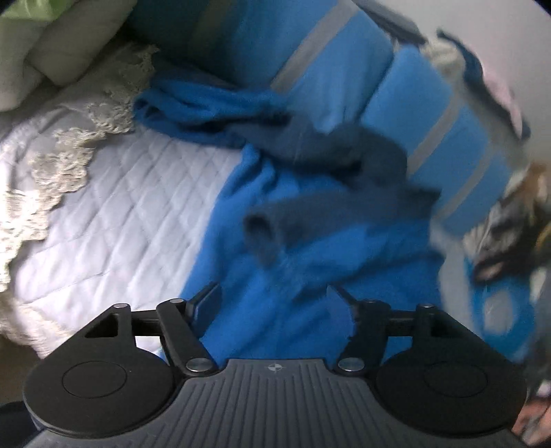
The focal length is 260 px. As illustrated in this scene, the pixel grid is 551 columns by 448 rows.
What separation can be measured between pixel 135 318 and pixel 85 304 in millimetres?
168

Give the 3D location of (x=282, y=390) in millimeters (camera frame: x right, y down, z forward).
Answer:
(2, 37, 53)

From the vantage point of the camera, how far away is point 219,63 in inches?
17.56

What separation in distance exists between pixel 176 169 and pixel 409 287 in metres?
0.421

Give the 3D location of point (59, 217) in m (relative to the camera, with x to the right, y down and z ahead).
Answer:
(-0.222, -0.016, 0.202)

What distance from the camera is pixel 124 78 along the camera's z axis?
32.3 centimetres

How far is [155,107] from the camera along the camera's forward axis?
1.039 ft

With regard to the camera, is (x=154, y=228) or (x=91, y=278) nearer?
(x=91, y=278)

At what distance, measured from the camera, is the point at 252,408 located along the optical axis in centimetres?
4.7

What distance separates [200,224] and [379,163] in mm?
360

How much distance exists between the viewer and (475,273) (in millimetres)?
661

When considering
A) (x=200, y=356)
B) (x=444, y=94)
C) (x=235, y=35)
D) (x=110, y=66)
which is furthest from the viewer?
(x=444, y=94)

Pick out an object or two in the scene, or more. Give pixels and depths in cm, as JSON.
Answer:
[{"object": "bedspread", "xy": [114, 221], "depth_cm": 23.8}]

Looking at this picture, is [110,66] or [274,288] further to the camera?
[110,66]

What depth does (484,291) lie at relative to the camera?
0.632 meters

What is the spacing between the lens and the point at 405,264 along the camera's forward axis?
1.407ft

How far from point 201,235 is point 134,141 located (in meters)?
0.166

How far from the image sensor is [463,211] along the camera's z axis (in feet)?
2.154
